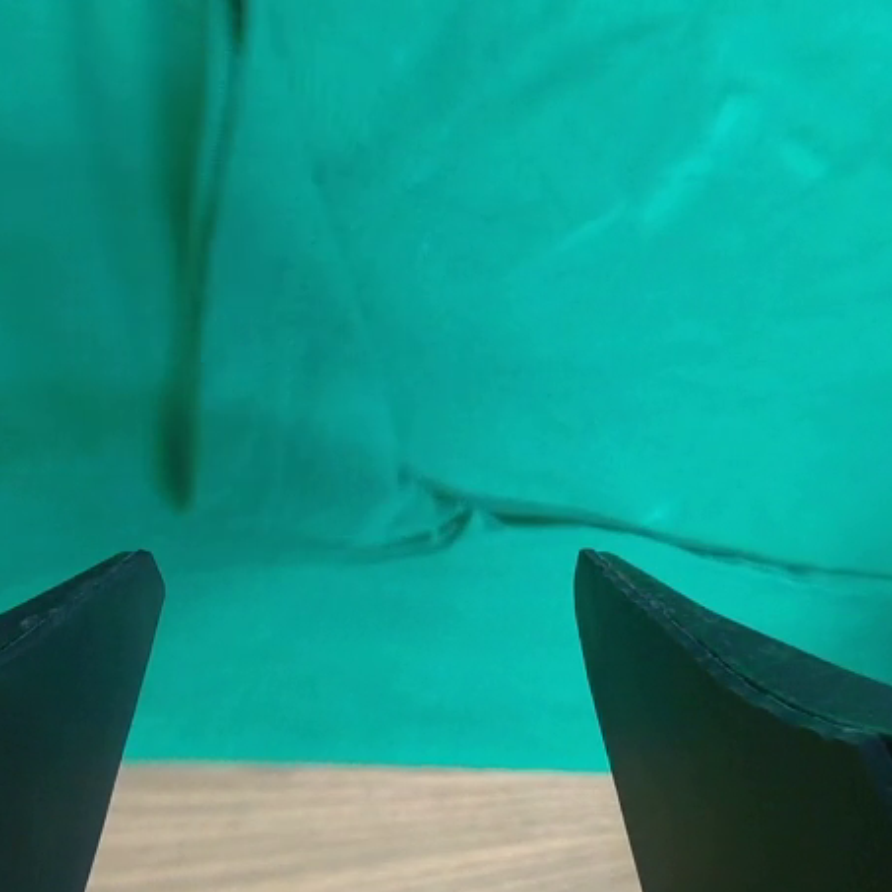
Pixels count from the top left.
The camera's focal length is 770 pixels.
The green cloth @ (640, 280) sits 22.3 centimeters from the camera.
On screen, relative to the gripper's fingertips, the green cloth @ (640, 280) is higher.
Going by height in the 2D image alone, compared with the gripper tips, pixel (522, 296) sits higher.
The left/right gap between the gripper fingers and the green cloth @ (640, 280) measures 7.7 centimeters right.
